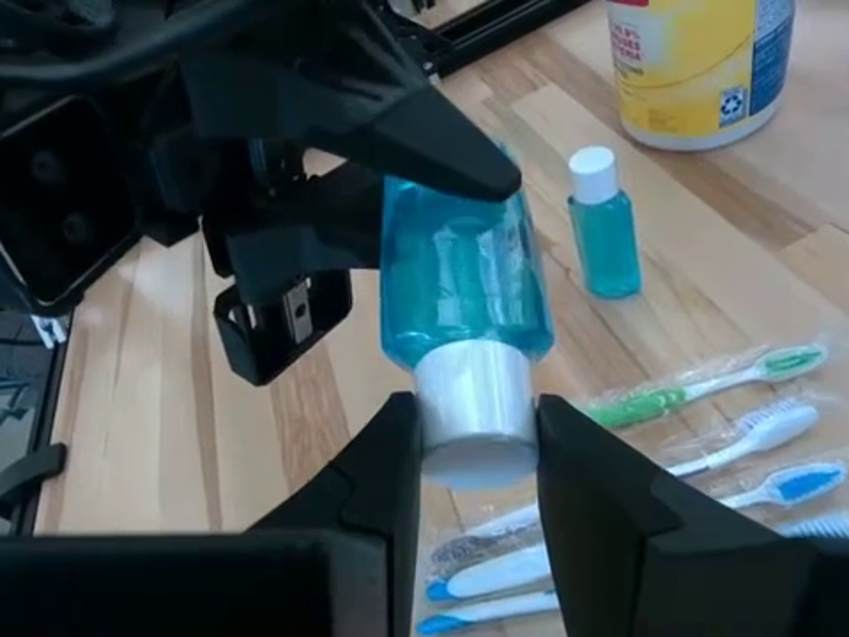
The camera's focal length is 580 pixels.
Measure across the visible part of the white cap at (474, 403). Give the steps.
Actual size ≈ 2.8 cm
Opposite edges: (468, 340), (484, 487)
Apparent size = √((484 − 468)² + (487 − 340)²) = 148 px
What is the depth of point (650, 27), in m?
0.342
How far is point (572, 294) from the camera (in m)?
0.356
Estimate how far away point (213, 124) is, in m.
0.135
